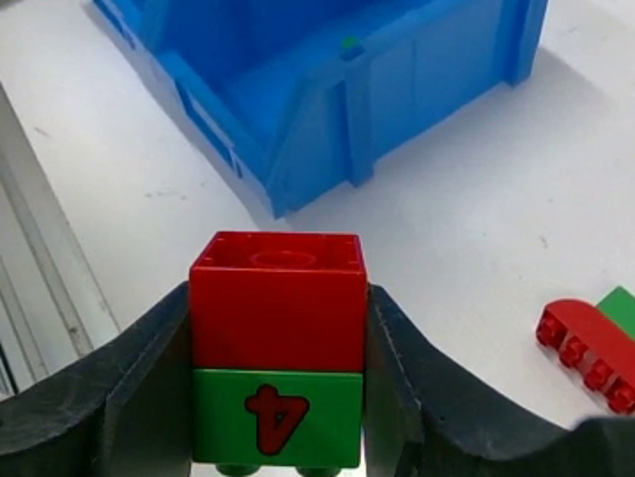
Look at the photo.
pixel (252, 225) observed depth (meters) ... 0.440
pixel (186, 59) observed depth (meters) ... 0.467
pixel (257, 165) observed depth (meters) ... 0.394
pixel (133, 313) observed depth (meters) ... 0.415
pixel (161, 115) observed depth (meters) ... 0.500
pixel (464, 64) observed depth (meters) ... 0.432
